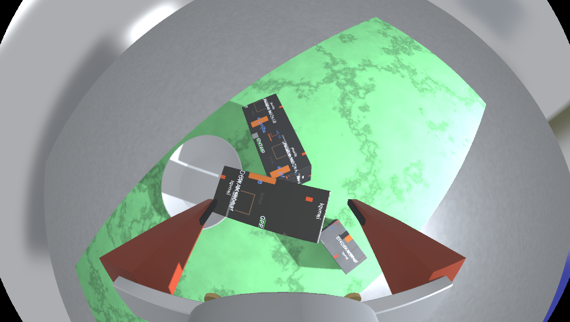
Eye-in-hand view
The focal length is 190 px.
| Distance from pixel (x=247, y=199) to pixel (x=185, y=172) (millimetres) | 320 millimetres |
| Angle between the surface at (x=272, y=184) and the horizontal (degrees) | 0° |
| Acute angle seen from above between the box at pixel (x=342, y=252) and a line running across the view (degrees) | 55° |
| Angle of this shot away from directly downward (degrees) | 20° |
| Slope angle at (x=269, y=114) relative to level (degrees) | 0° |
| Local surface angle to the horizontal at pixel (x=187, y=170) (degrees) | 1° |
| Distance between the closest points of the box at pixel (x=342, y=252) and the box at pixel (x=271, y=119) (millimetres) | 99 millimetres |
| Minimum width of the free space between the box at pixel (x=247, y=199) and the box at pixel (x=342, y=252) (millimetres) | 4 millimetres |
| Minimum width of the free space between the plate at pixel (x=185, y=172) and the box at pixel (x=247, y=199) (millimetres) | 34 millimetres |
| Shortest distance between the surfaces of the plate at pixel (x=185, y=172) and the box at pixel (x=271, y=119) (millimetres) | 51 millimetres |
